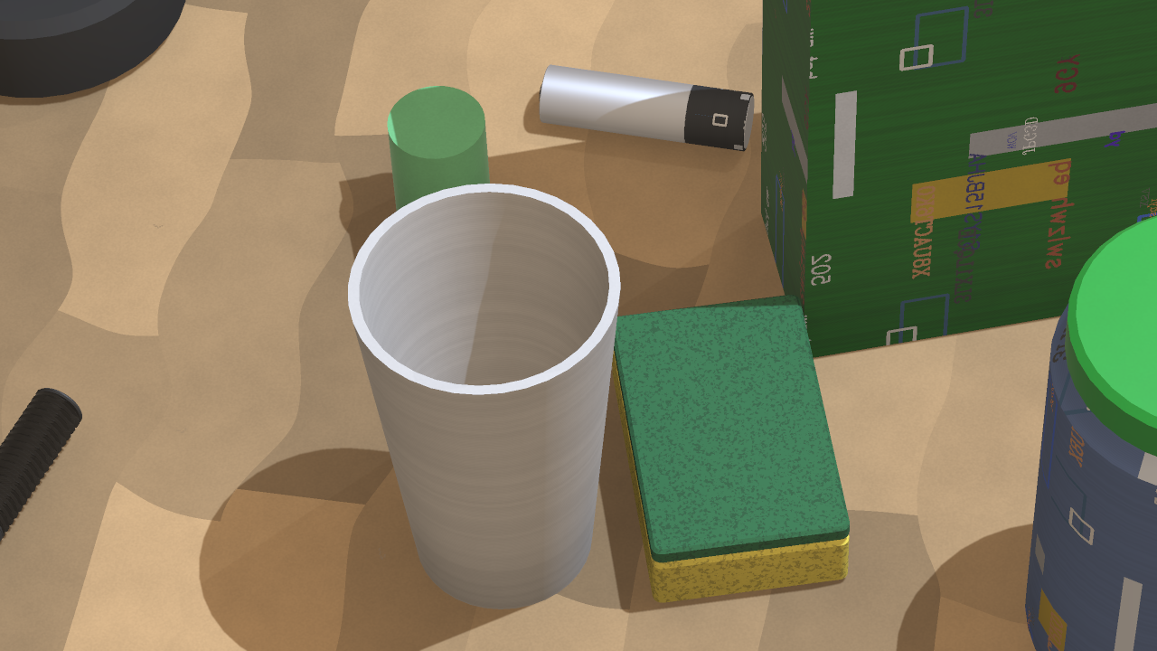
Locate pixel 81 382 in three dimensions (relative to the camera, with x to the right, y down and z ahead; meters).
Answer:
(-0.148, 0.017, 1.148)

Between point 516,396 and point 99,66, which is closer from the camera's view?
point 516,396

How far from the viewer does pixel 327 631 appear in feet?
3.573

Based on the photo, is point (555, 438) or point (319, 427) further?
point (319, 427)

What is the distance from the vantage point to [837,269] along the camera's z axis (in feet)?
3.656

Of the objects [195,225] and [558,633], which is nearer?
[558,633]

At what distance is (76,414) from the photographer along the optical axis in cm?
112.2

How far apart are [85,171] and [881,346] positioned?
10.09 inches

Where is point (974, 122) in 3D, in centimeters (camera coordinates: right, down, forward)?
(11.1, -5.7, 107.5)

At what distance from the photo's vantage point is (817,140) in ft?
3.505

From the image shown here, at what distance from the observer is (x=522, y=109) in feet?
3.975

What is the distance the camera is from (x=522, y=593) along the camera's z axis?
1086mm

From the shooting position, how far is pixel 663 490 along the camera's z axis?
3.554 feet

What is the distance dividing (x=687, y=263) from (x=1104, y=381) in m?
0.230

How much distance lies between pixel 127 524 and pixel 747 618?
18.2 centimetres

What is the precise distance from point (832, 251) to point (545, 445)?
0.128 m

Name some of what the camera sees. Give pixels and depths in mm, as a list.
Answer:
- battery (646,108): 1189 mm
- cup (491,324): 1077 mm

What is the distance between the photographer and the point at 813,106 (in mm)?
1057
